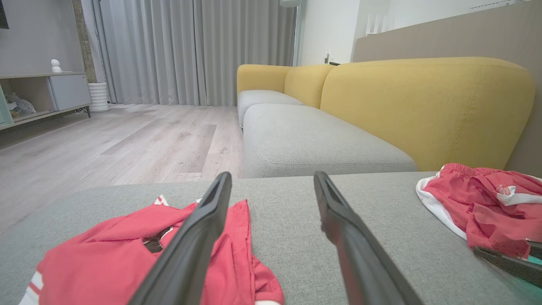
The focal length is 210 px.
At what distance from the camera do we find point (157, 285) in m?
0.06

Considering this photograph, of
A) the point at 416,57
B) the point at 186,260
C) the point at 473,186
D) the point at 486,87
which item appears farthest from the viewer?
the point at 416,57

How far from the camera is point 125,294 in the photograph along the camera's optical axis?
0.15 metres

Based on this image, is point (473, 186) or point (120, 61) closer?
point (473, 186)

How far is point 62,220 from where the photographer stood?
0.28 meters

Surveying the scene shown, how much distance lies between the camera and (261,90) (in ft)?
8.43

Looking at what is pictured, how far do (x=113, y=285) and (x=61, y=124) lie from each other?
272.5cm

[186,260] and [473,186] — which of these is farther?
[473,186]

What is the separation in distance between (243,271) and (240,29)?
363.4cm

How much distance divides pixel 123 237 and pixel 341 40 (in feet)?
7.27

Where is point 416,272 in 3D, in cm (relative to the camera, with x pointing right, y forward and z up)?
(15.9, 22.0, -12.1)

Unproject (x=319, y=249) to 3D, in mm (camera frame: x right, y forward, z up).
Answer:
(57, 244, -103)

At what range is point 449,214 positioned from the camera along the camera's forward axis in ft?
0.98

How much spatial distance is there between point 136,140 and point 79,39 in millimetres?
1790

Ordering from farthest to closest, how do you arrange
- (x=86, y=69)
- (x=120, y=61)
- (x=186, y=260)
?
(x=120, y=61)
(x=86, y=69)
(x=186, y=260)

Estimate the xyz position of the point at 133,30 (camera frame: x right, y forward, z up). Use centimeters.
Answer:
(-197.8, 286.6, 188.7)

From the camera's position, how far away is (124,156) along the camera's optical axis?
1.38 meters

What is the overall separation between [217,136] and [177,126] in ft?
1.77

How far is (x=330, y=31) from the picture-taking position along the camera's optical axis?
82.09 inches

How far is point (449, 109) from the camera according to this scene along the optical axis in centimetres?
64.9

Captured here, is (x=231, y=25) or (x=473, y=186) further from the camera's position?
(x=231, y=25)

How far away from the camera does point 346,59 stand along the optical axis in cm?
180.3

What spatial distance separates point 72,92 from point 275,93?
2.07 m
